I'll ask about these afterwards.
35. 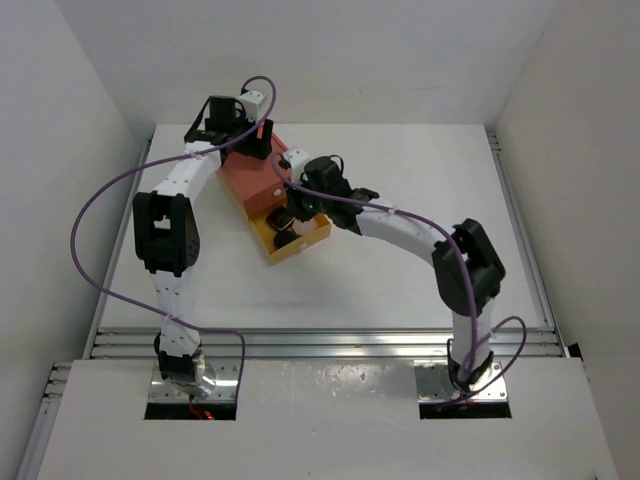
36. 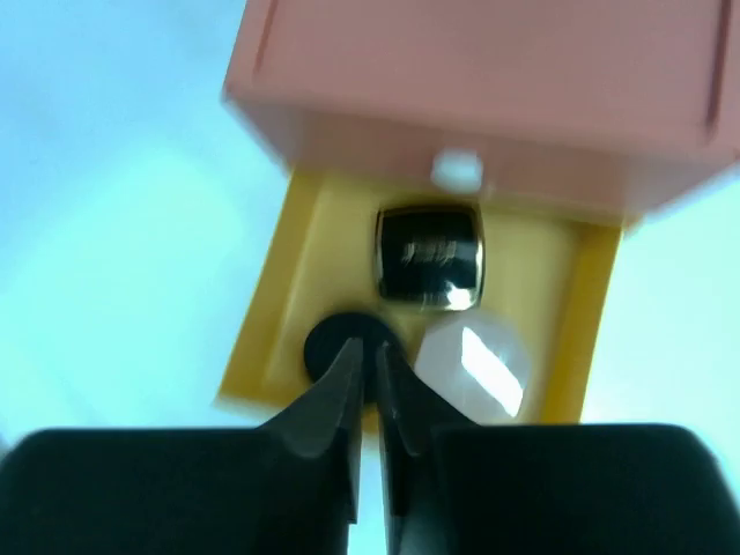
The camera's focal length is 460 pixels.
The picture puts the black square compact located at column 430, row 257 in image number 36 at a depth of 10.4 inches.
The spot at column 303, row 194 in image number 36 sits 11.3 inches from the camera.
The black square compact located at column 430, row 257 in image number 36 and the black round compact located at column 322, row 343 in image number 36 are 3.2 inches apart.
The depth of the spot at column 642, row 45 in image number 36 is 6.0 inches.
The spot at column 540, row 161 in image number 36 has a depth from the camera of 6.9 inches.
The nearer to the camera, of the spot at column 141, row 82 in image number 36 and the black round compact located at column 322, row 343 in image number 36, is the black round compact located at column 322, row 343 in image number 36.
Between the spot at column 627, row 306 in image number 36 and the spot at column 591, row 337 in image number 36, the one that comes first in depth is the spot at column 591, row 337 in image number 36.
